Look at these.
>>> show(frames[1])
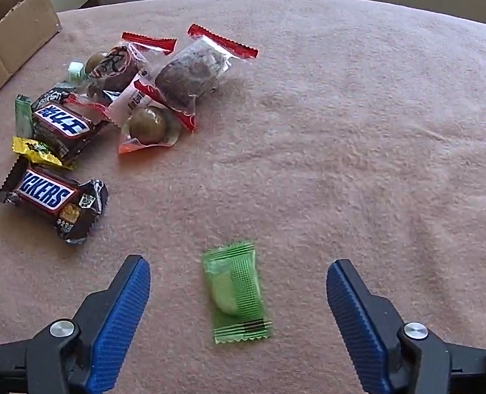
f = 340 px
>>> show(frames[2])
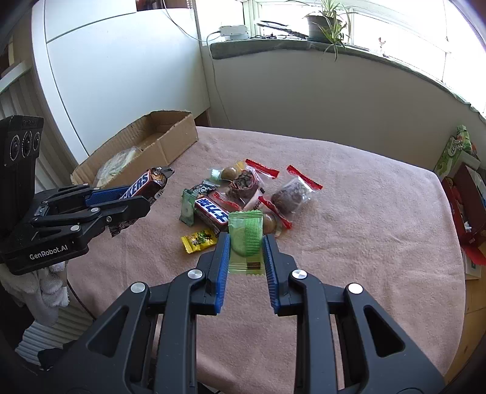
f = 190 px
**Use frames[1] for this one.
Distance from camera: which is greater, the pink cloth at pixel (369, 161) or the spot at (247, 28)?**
The spot at (247, 28).

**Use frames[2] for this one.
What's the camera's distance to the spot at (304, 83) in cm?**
60cm.

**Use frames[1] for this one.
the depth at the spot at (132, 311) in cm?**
9cm.

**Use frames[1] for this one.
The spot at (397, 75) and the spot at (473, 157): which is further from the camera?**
The spot at (397, 75).

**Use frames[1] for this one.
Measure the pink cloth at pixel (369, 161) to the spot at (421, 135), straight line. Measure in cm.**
4cm.

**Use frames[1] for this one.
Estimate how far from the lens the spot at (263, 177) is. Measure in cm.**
18cm.

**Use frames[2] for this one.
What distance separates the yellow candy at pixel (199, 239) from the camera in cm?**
21cm.

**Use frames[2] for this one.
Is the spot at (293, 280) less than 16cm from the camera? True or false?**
True.

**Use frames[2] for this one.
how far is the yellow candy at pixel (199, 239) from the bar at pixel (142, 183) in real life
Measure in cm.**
10cm.

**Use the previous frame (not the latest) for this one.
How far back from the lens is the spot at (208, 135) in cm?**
21cm.

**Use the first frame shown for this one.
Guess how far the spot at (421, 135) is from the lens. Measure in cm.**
19cm.

